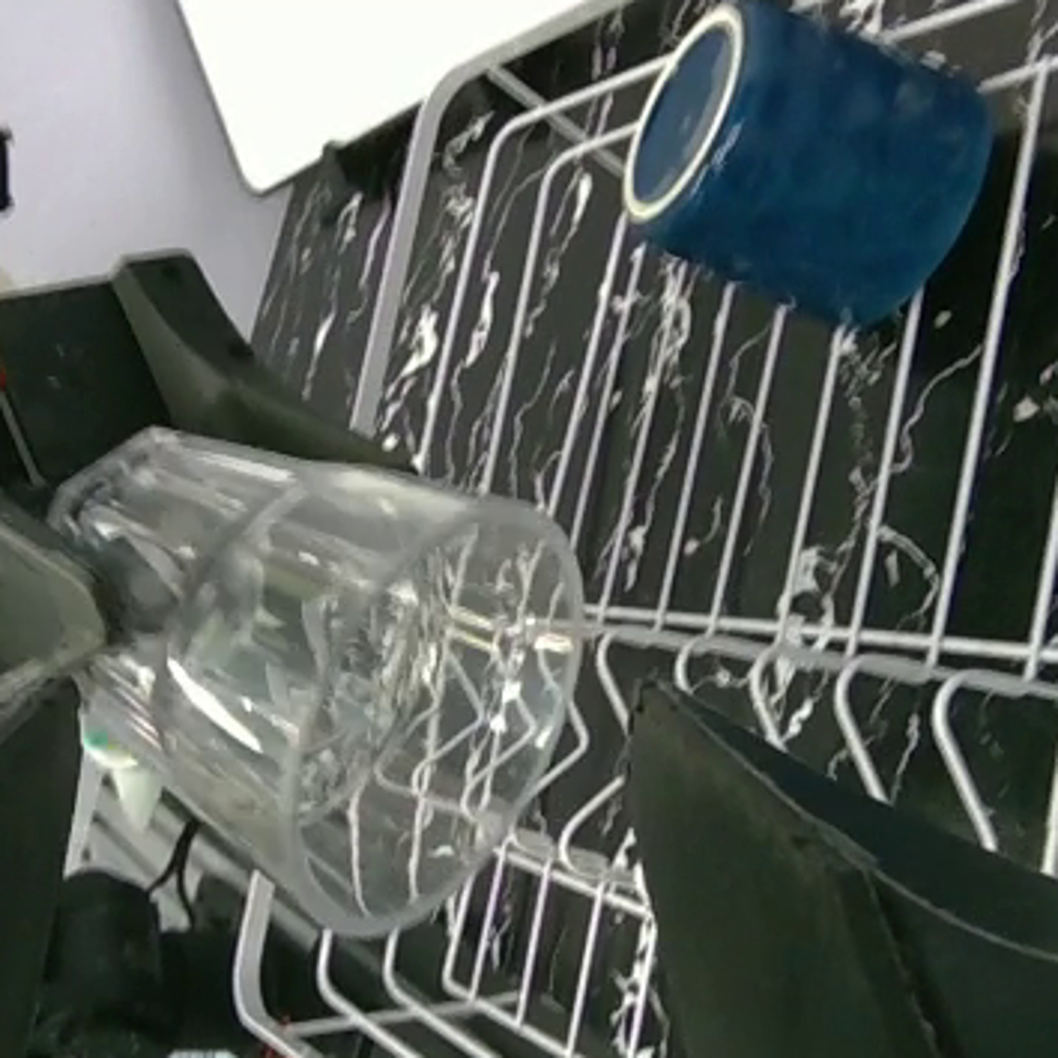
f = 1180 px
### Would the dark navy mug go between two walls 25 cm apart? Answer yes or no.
Yes

